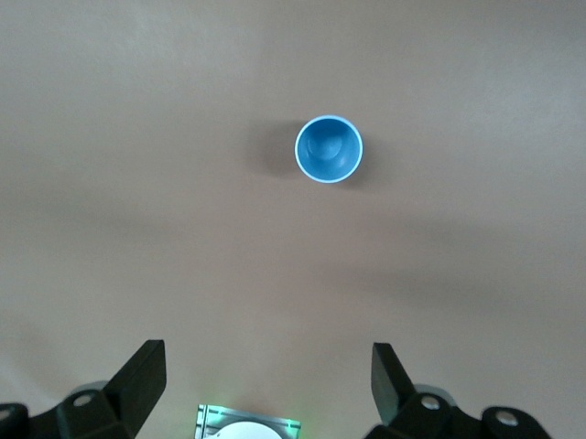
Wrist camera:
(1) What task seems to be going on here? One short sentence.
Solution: The open gripper looks to be lining up to pick up a blue cup, though that's not certain from one frame.
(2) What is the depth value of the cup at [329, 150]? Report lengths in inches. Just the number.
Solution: 19.7
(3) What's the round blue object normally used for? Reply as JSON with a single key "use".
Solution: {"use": "holding drinks"}
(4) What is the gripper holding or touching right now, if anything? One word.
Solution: Nothing
